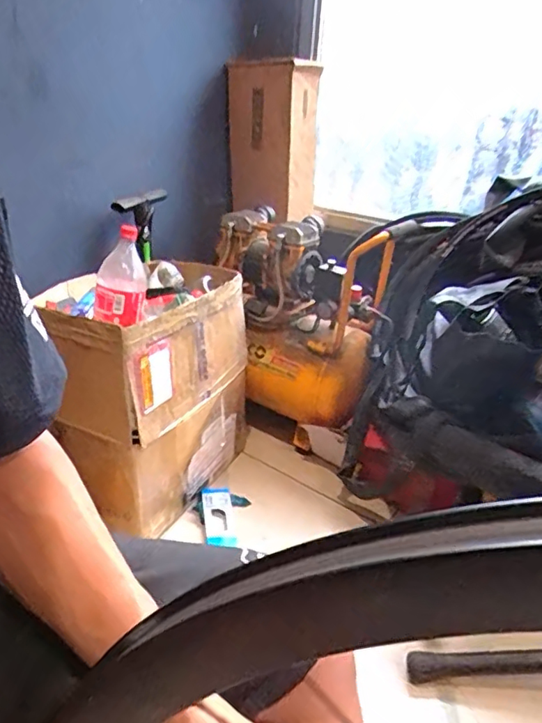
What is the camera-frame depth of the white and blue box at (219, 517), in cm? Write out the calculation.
Edges: (216, 488), (222, 546)
Actual size parallel to the image plane: about 13.8 cm
Size in the image = sqrt((222 - 216)^2 + (546 - 488)^2) = 58 px
Focal length: about 550 px
Distance from the camera = focal length * actual size / size in the image = 550 * 13.8 / 58 = 130.9 cm
